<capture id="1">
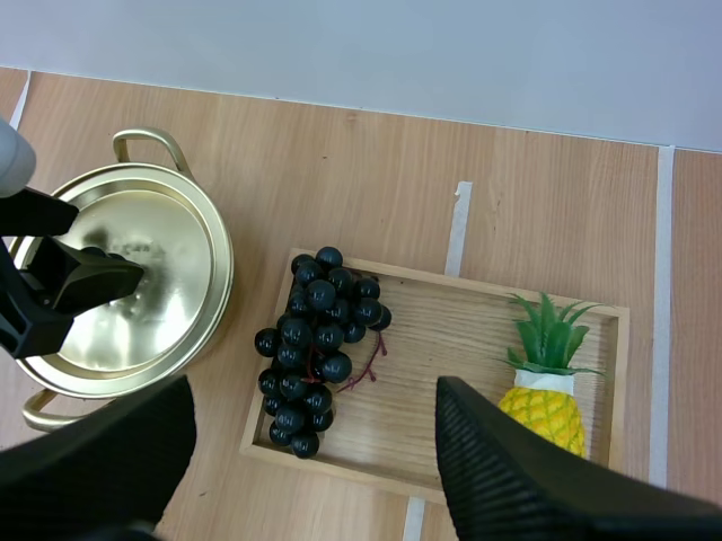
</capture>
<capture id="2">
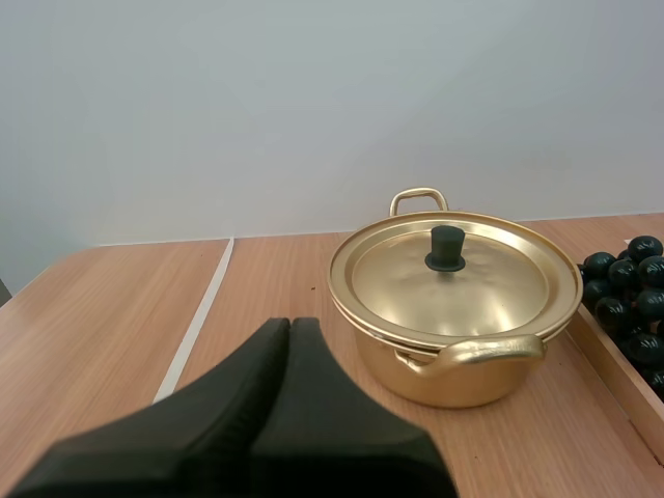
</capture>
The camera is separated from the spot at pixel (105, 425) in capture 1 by 8.1 cm.
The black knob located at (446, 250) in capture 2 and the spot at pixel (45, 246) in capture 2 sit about 53.0 cm from each other.
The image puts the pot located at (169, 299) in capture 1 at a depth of 30.4 cm.
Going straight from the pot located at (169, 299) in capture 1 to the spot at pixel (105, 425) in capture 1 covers 23.9 cm.
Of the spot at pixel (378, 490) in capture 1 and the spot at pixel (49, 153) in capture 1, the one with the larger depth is the spot at pixel (49, 153) in capture 1.
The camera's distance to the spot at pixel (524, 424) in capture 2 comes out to 25.8 cm.
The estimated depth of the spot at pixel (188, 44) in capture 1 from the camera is 37.1 cm.
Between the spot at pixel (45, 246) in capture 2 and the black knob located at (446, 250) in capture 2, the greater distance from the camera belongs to the spot at pixel (45, 246) in capture 2.
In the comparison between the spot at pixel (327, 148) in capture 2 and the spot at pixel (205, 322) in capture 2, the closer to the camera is the spot at pixel (205, 322) in capture 2.
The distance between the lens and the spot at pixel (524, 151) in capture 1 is 38.7 cm.
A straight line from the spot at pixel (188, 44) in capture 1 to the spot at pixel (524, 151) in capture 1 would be 30.5 cm long.
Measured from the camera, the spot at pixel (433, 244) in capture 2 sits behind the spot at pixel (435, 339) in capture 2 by 5.4 cm.
